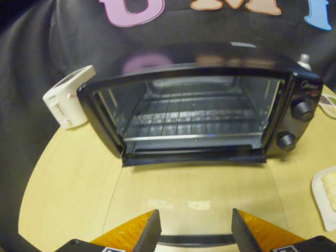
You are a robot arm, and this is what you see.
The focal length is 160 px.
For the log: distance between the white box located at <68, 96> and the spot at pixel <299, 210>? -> 0.573 metres
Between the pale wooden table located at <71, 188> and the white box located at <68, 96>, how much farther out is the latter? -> 0.049 metres
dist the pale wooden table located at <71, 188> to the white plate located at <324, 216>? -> 0.531 metres
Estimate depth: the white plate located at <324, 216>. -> 0.134 metres
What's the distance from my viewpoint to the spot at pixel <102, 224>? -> 0.233 metres
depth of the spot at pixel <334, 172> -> 0.187 metres
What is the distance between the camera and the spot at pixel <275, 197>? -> 0.207 metres
